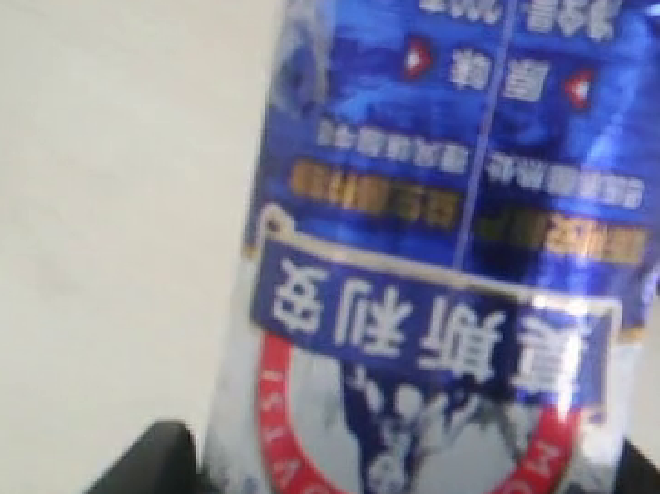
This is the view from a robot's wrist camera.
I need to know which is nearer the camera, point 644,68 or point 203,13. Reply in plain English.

point 644,68

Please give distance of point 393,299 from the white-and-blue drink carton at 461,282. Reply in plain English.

7 mm or so.

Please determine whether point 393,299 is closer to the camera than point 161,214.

yes

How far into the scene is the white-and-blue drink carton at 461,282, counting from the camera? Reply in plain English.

The depth is 84 mm.

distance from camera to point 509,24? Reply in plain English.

The depth is 83 mm.

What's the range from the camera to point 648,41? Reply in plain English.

The camera is 82 mm from point 648,41.

